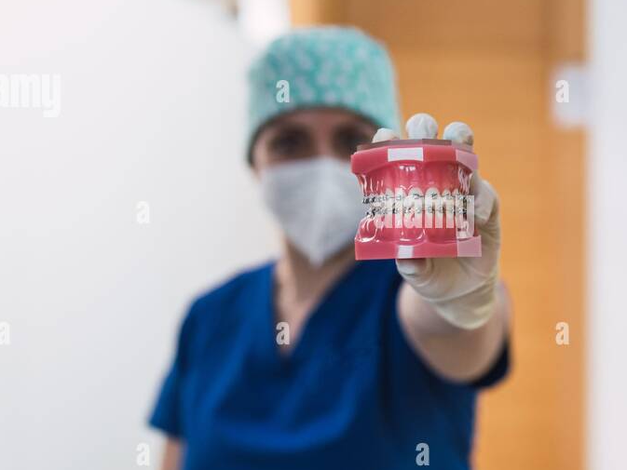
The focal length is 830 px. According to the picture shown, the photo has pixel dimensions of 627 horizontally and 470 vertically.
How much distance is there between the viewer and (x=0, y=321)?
52.8 inches

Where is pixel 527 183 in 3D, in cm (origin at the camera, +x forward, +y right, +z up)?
(299, 78, 19)

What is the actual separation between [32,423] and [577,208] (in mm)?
2067

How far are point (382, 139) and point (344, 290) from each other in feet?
1.55

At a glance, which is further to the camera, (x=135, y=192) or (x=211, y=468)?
(x=135, y=192)

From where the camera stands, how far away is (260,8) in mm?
2364

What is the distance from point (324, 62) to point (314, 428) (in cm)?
41

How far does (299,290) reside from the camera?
3.44 ft

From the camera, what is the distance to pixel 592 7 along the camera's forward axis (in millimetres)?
2851

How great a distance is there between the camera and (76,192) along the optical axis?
1.52m

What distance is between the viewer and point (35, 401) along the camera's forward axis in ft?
4.63

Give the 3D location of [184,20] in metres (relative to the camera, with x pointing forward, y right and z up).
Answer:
(1.87, -0.27, 0.46)

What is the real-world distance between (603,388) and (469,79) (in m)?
1.22

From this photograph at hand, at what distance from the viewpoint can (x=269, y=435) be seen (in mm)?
951

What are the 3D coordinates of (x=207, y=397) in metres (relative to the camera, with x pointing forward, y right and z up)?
(1.02, -0.13, -0.20)

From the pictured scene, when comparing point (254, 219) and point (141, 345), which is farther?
point (254, 219)

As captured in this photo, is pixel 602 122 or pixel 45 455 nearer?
pixel 45 455

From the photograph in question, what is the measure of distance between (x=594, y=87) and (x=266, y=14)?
122cm

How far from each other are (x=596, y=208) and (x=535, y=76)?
0.53m

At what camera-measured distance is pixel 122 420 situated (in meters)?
1.64

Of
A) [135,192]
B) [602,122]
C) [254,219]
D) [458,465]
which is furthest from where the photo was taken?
[602,122]

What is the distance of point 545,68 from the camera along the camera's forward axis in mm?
2971

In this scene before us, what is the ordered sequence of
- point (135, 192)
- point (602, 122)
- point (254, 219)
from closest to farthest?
1. point (135, 192)
2. point (254, 219)
3. point (602, 122)
